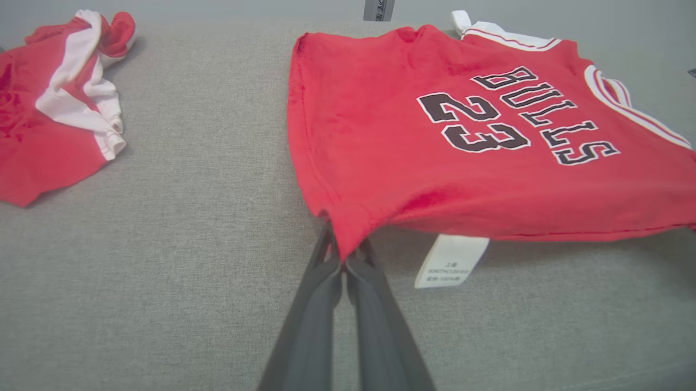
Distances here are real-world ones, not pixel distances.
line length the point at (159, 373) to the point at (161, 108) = 0.230 m
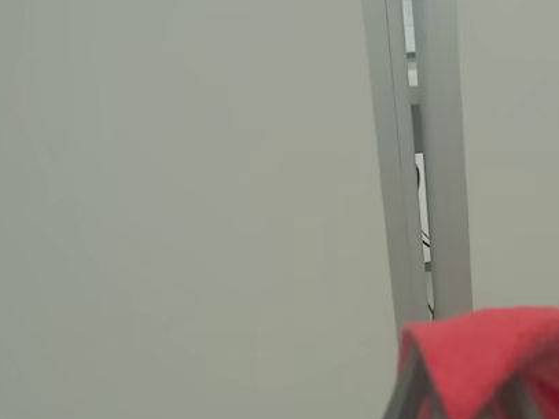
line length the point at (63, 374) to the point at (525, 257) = 0.414 m
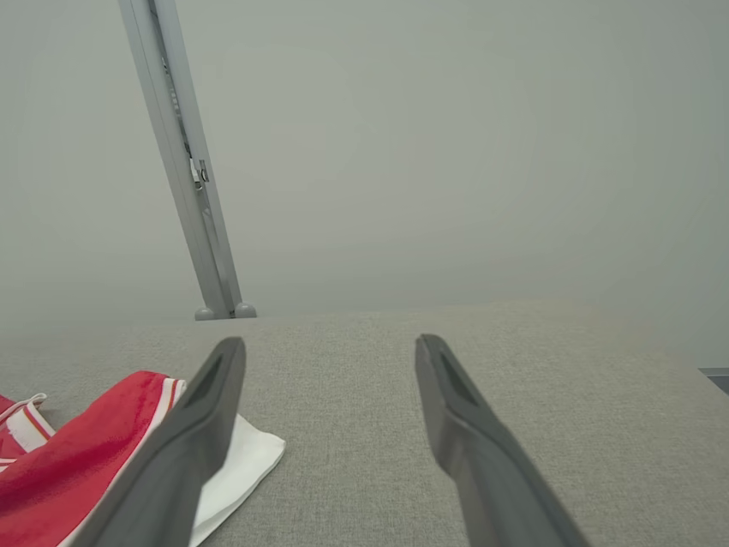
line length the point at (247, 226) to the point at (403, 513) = 0.577 m
